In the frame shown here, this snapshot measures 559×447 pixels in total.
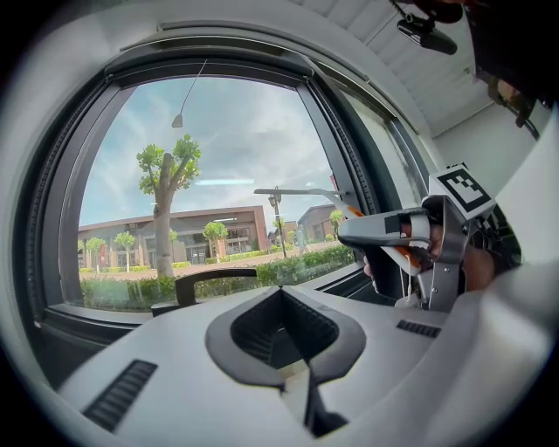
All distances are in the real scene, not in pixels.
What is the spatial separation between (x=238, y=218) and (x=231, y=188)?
2.94 inches

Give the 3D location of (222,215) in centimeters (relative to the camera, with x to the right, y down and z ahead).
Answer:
(-12.1, -1.4, 26.6)

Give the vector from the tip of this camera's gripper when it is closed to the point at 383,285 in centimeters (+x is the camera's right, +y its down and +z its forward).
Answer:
(12.1, 2.6, 2.1)

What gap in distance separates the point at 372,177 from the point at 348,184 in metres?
0.067

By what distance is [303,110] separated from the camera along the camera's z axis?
43.1 centimetres

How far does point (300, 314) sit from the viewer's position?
7.8cm

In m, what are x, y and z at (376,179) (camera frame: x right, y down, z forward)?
(0.247, -0.108, 0.283)

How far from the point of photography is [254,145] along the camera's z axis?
331mm

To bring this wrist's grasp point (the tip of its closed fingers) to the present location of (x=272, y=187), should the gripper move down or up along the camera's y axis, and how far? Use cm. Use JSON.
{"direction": "up", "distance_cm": 13.9}

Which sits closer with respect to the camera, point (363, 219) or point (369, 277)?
point (363, 219)

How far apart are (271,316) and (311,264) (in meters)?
0.223

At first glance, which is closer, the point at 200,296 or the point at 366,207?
the point at 200,296

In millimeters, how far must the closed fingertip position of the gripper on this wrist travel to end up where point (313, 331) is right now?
48

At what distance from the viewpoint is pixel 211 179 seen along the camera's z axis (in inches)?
10.87

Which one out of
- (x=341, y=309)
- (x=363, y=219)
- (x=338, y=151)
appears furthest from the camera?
(x=338, y=151)

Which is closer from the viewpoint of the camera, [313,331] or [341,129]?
[313,331]

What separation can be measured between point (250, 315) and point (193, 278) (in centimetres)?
14.8

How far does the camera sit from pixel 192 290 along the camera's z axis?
161mm

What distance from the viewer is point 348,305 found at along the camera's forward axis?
6.8 cm

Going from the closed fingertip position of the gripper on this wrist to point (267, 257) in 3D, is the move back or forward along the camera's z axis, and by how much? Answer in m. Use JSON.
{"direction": "forward", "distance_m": 0.163}

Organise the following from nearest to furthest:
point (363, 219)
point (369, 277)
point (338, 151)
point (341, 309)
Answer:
1. point (341, 309)
2. point (363, 219)
3. point (369, 277)
4. point (338, 151)

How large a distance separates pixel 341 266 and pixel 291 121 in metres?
0.484

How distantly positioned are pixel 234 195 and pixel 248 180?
5.4 cm

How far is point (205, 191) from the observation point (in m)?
0.265

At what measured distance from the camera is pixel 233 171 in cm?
29.8

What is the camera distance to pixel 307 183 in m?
0.354

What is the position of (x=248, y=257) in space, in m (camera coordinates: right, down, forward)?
(-0.063, 0.073, 0.260)
